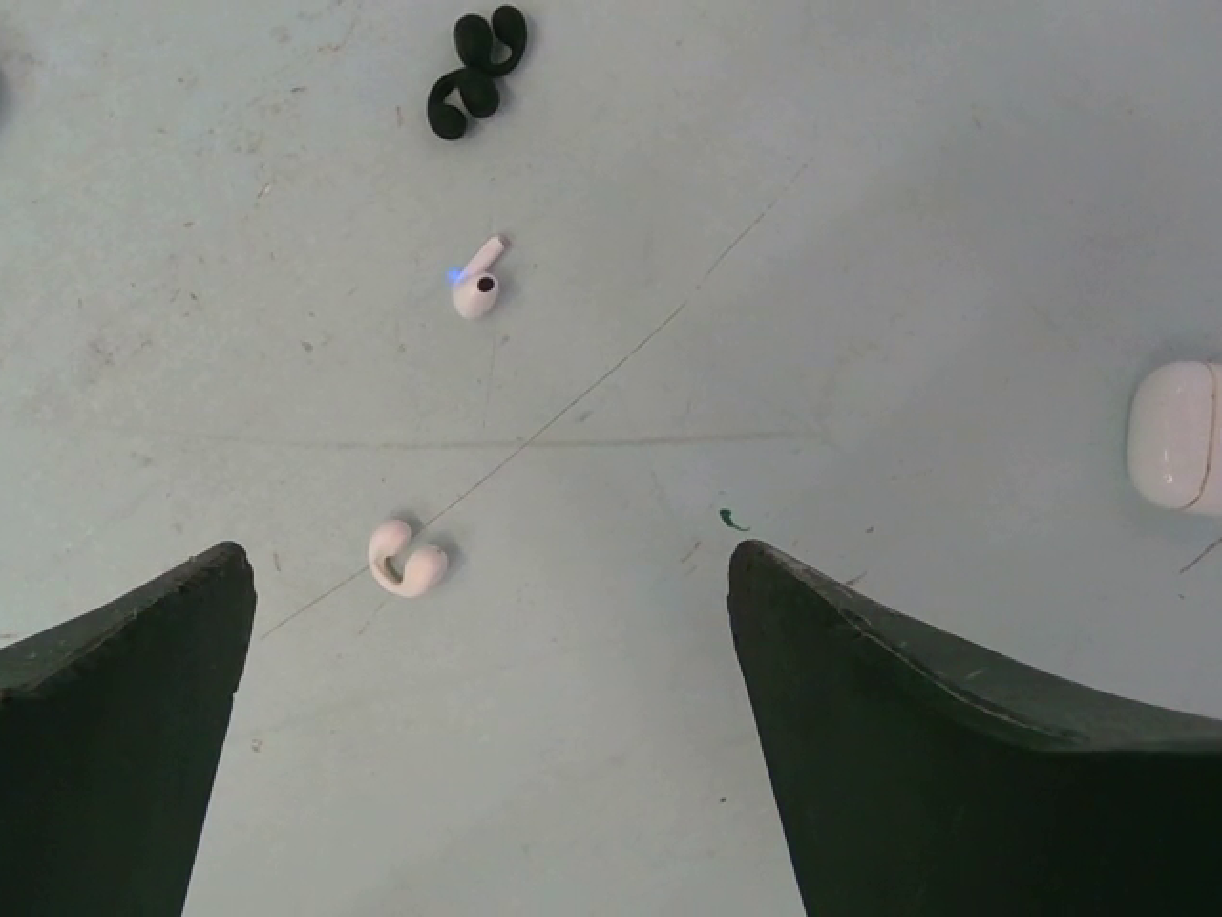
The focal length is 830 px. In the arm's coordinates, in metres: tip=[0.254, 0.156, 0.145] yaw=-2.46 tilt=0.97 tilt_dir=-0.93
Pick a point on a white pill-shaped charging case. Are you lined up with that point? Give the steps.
White pill-shaped charging case: at (1205, 415)
Spot straight below the gripper: (471, 545)
Error right in the image ≈ 0.254 m
Error up in the image ≈ 0.041 m
Image right, in the arm's axes = (cos(yaw), sin(yaw)) = (cos(-2.46), sin(-2.46)) = (-0.777, -0.630)
Image up, in the arm's axes = (-sin(yaw), cos(yaw)) = (0.630, -0.777)
Move = error right × image right + error up × image up = 0.254 × (-0.777, -0.630) + 0.041 × (0.630, -0.777) = (-0.172, -0.192) m
Target = tip + move = (0.254, 0.156) + (-0.172, -0.192) = (0.082, -0.036) m
Length of the move = √((-0.172)² + (-0.192)²) = 0.258 m
Lined up (within 0.02 m)? 0.258 ≥ 0.02, so no
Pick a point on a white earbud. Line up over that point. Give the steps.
White earbud: at (390, 539)
Spot straight below the gripper: (471, 545)
Error right in the image ≈ -0.028 m
Error up in the image ≈ 0.002 m
Image right, in the arm's axes = (cos(yaw), sin(yaw)) = (cos(-2.46), sin(-2.46)) = (-0.777, -0.630)
Image up, in the arm's axes = (-sin(yaw), cos(yaw)) = (0.630, -0.777)
Move = error right × image right + error up × image up = -0.028 × (-0.777, -0.630) + 0.002 × (0.630, -0.777) = (0.023, 0.016) m
Target = tip + move = (0.254, 0.156) + (0.023, 0.016) = (0.277, 0.172) m
Length of the move = √(0.023² + 0.016²) = 0.028 m
Lined up before the move (within 0.02 m)? 0.028 ≥ 0.02, so no
